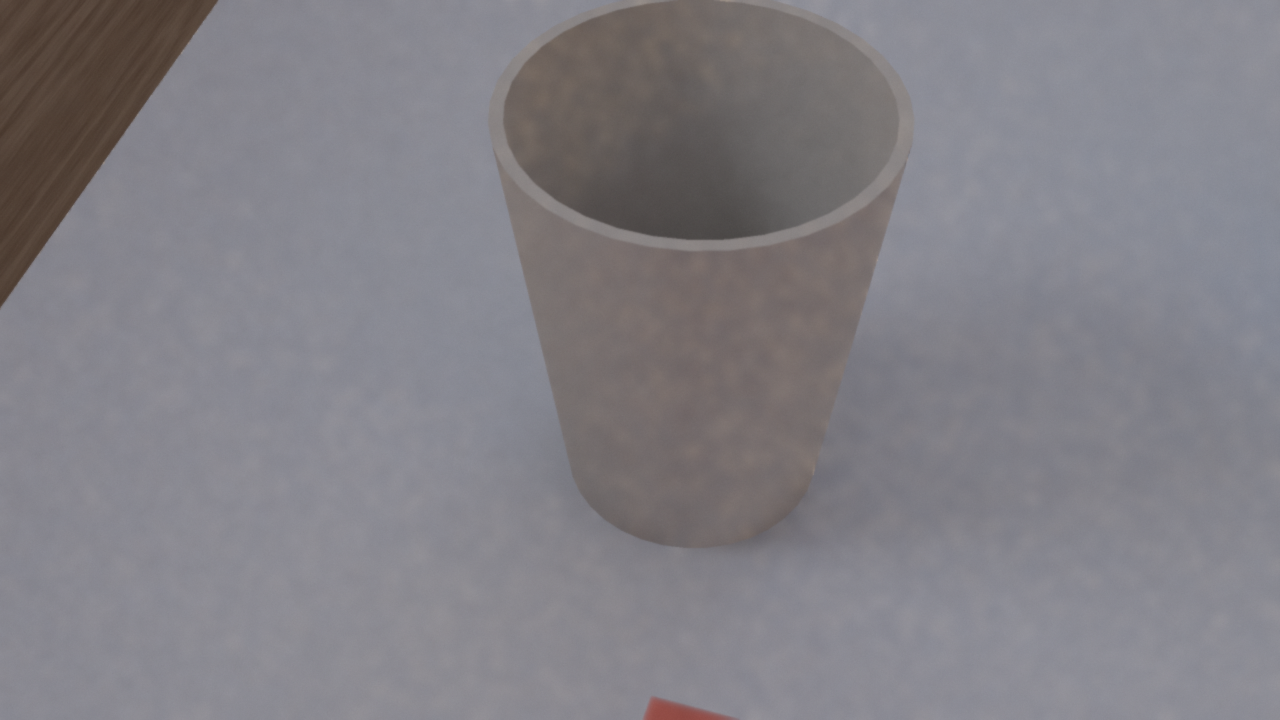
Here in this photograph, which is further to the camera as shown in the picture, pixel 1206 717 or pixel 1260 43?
pixel 1260 43

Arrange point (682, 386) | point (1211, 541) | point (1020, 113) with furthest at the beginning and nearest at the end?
point (1020, 113) > point (1211, 541) > point (682, 386)

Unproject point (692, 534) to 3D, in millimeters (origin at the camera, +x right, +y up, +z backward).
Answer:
(12, -40, -390)

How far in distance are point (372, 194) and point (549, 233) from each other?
0.170 metres

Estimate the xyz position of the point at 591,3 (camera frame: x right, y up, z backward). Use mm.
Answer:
(-16, 115, -552)

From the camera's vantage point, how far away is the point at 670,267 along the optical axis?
0.317m

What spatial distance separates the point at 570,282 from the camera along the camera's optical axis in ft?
1.096

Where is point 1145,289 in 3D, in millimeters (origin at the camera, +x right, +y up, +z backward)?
(134, 19, -455)

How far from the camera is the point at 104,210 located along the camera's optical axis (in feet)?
1.575

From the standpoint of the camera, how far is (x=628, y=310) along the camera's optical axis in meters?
0.330

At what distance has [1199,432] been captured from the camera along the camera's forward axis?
0.419 metres

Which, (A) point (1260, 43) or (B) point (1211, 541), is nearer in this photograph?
(B) point (1211, 541)

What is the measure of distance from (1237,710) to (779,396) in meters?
0.118

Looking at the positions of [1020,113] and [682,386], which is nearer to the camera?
[682,386]

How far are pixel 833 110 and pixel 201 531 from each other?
0.174 m

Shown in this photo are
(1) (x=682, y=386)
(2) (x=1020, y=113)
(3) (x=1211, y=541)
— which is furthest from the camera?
(2) (x=1020, y=113)

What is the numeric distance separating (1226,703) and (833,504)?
97 millimetres

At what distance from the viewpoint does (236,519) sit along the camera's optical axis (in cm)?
40.1

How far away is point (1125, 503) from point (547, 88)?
167mm

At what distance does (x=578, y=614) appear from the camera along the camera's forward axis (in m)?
0.381

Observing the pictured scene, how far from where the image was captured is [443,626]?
1.243ft

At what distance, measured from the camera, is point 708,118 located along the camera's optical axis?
0.388 m

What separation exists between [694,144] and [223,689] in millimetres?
159
